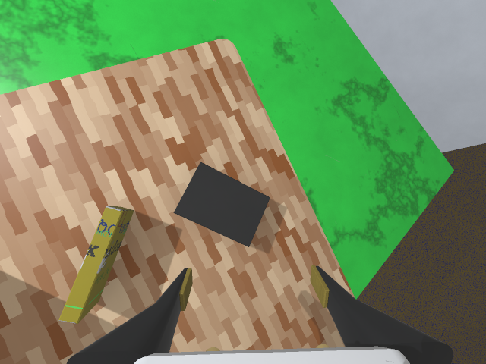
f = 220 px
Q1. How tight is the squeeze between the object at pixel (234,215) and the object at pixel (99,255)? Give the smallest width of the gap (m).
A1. 0.04 metres.

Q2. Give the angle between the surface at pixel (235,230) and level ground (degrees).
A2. 0°.

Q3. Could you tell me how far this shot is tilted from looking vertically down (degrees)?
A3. 16°.

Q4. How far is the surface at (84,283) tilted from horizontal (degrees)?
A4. 0°.

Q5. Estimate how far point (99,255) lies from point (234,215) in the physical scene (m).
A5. 0.12 metres.

